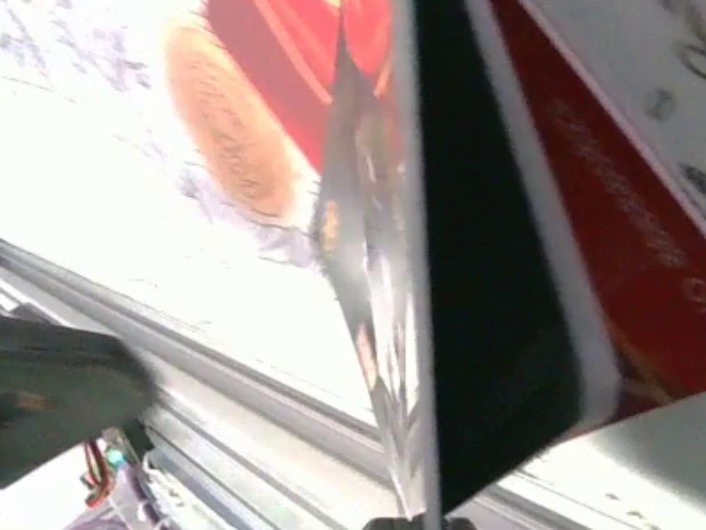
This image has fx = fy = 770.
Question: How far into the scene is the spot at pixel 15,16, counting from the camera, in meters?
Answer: Around 0.213 m

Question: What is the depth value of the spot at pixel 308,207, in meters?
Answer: Around 0.129 m

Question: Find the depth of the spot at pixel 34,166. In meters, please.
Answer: Around 0.288 m

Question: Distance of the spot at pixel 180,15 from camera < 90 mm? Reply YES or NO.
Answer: NO

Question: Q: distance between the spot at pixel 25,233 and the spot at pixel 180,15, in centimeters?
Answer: Around 28.2 cm

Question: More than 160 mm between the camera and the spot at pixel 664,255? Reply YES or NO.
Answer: NO

